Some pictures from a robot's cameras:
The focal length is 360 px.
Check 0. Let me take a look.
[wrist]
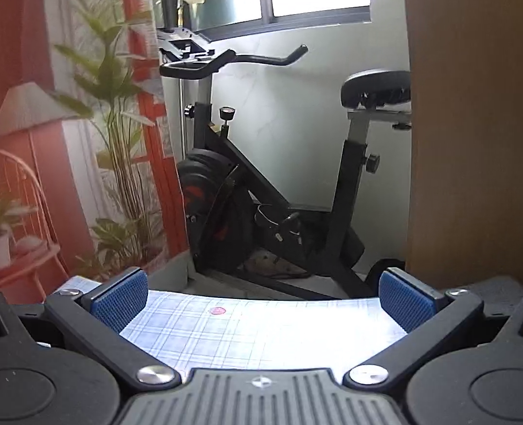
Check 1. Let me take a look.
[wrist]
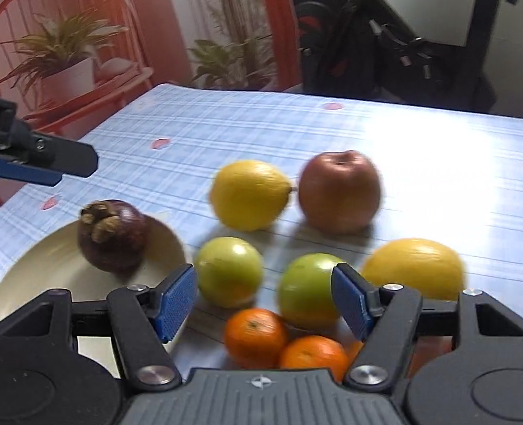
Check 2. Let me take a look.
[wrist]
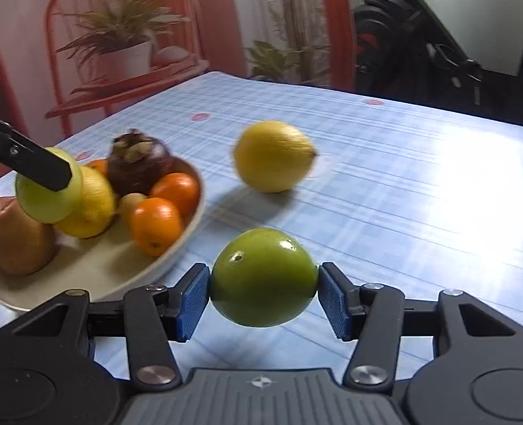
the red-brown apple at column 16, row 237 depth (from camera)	0.7 ft
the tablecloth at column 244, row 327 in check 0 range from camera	1.8 ft
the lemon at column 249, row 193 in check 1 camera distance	0.9 ft
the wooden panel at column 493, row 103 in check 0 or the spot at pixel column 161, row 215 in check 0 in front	the wooden panel at column 493, row 103 in check 0
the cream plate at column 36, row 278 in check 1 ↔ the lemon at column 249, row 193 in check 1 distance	0.7 ft
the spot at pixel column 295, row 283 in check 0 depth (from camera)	4.6 ft
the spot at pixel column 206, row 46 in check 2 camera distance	3.0 ft
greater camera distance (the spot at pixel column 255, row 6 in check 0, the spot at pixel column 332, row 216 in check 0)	the spot at pixel column 255, row 6 in check 0
